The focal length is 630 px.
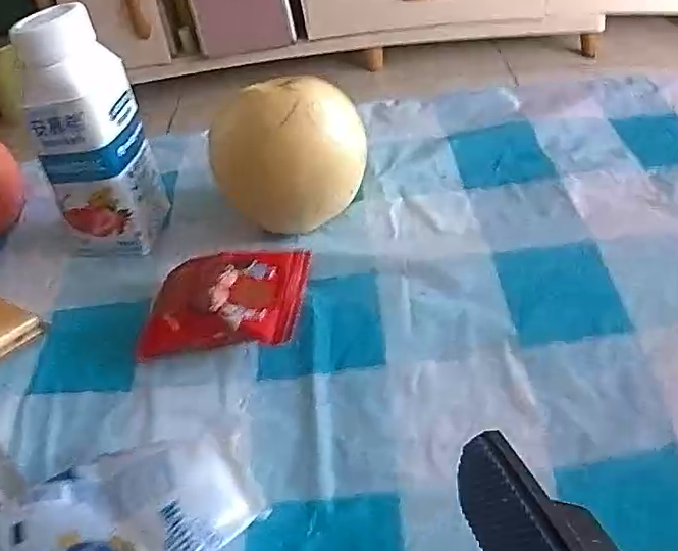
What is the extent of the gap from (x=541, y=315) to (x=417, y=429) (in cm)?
7.8

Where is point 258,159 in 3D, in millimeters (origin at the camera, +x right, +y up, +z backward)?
(-37, 54, -289)

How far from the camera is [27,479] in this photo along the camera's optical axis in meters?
0.228

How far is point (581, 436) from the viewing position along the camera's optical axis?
0.220 m

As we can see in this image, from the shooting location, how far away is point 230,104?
0.296 m

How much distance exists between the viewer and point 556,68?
1327 millimetres

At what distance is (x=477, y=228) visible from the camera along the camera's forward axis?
12.23 inches

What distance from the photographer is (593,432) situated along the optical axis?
0.723ft

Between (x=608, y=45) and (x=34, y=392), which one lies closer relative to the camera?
(x=34, y=392)

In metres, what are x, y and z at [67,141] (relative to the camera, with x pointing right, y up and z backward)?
(-0.130, 0.066, -0.279)

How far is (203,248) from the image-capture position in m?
0.326

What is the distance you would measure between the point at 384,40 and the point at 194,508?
4.214 ft

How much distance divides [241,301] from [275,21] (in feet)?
3.753

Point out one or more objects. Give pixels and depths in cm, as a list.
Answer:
- crumpled white packet (123, 521): 18.6 cm

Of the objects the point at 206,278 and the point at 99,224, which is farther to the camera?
the point at 99,224

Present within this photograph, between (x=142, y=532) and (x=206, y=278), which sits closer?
(x=142, y=532)

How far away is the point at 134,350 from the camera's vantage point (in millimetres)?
277

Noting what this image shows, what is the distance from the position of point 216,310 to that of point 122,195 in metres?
0.092
